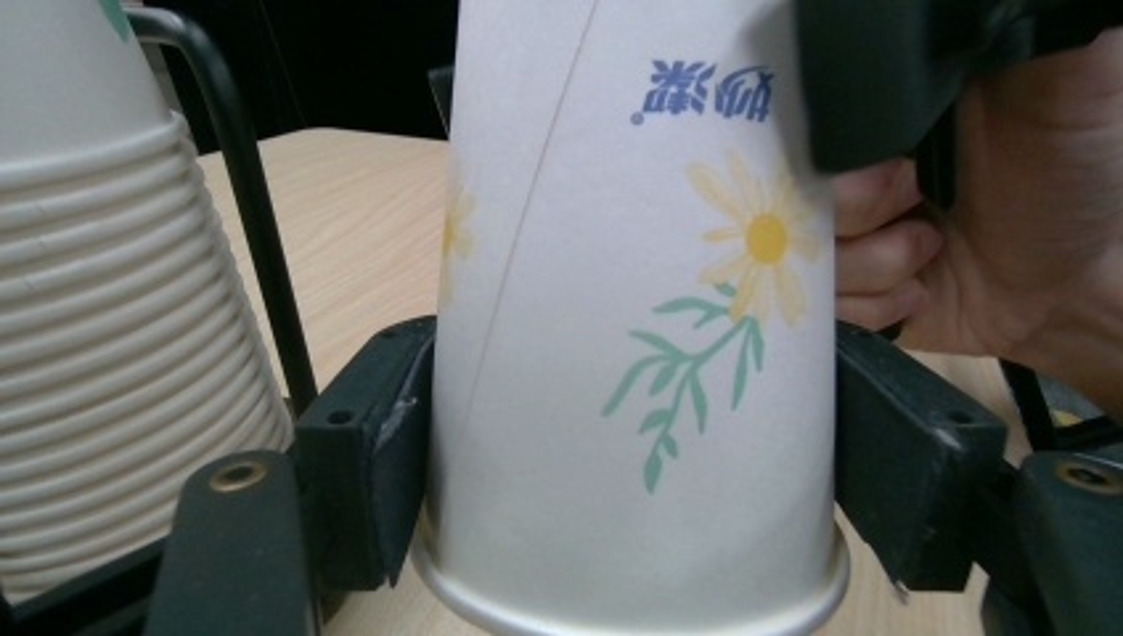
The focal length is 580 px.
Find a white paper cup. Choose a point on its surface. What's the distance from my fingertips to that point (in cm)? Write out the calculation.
Where the fingertips would meet: pixel (610, 356), depth ~ 11.4 cm
White paper cup: pixel (629, 515), depth ~ 5.9 cm
Ahead = object depth - fingertip depth = 5.9 - 11.4 = -5.5 cm
Right of the fingertips ~ -0.3 cm
Down from the fingertips ~ 1.3 cm
Total distance = sqrt(ahead**2 + right**2 + down**2) = sqrt((-5.5)**2 + (-0.3)**2 + 1.3**2) = 5.7 cm
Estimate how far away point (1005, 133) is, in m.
0.14
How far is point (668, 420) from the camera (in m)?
0.06
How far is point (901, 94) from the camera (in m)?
0.06
